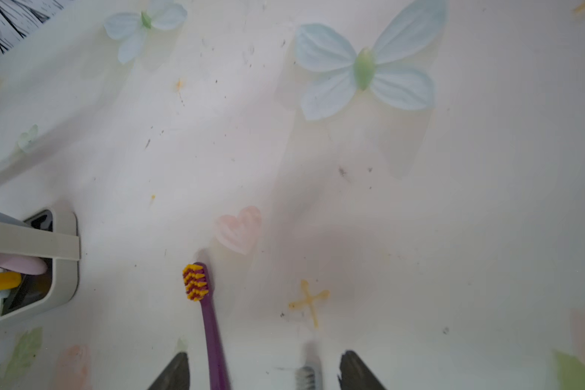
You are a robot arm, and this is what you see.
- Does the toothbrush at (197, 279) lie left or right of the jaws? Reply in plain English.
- Relative to the gripper, the toothbrush at (197, 279) is on the left.
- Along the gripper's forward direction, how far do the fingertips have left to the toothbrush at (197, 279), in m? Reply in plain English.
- Looking down the gripper's axis, the fingertips are behind the toothbrush at (197, 279) by 0.070 metres.
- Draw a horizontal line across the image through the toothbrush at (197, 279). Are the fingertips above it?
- No.
